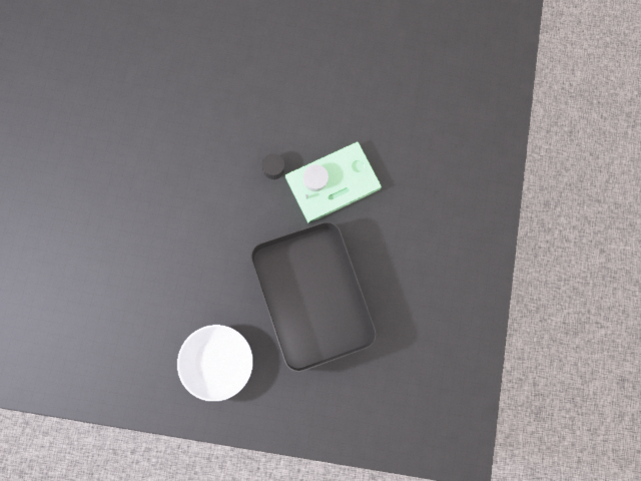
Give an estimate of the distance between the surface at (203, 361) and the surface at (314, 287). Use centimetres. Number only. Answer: 19
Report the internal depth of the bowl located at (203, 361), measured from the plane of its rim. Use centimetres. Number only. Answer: 3
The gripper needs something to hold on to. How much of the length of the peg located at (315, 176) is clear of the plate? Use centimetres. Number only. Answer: 2
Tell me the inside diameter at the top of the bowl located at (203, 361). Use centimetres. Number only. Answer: 10
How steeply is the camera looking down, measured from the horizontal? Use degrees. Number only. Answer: 80
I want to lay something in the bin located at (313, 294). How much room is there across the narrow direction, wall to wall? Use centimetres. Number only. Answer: 13
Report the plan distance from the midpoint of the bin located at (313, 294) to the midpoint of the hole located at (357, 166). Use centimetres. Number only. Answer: 21
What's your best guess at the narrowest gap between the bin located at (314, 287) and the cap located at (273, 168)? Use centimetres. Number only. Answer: 9
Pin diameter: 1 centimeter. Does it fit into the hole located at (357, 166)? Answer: Yes.
